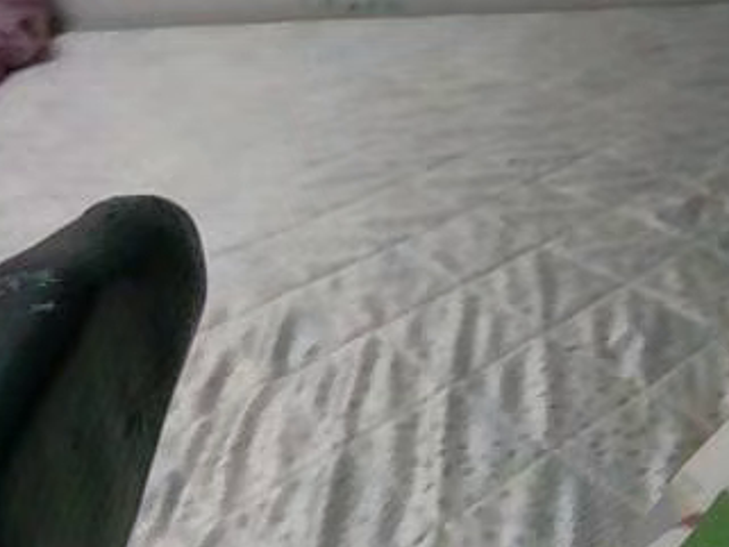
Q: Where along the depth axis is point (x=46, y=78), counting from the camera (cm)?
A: 127.5 cm
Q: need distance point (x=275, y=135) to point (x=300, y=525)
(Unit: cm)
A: 56.4 cm
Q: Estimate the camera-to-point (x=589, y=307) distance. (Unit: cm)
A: 72.8 cm
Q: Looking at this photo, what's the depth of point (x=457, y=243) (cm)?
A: 82.4 cm
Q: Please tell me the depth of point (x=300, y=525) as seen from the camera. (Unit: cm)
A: 58.2 cm
